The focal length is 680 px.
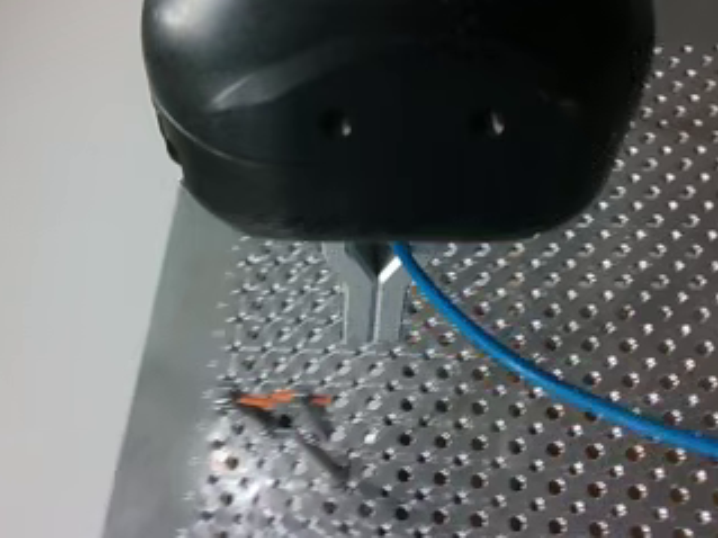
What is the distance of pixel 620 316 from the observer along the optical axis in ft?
1.350

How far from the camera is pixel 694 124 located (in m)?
0.456

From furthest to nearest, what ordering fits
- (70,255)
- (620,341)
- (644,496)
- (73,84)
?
(73,84) > (70,255) > (620,341) > (644,496)

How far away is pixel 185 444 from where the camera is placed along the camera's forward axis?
1.339ft

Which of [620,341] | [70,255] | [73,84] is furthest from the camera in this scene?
[73,84]

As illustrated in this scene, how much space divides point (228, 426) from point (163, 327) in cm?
8.3

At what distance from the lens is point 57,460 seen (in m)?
0.417

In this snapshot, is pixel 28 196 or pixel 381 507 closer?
pixel 381 507

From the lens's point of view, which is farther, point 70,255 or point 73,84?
point 73,84

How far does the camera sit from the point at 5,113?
0.556 m

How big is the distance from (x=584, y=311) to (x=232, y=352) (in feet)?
0.706

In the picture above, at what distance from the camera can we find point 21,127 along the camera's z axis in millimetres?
549

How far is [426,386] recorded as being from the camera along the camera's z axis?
406mm

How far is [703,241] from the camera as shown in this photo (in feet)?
1.375

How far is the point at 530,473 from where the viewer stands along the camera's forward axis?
37.7 centimetres

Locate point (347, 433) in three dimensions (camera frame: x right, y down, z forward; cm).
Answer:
(-0.7, 9.6, 39.9)

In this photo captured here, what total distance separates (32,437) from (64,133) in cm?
24.8

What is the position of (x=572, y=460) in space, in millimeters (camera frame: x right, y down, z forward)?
(115, 104, 377)

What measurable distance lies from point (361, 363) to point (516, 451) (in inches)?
3.98

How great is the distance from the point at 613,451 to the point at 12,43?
576mm

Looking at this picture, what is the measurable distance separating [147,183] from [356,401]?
238 mm

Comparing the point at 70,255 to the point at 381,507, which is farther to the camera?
the point at 70,255

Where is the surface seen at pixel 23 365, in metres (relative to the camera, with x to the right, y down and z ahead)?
(-0.226, 0.065, 0.449)
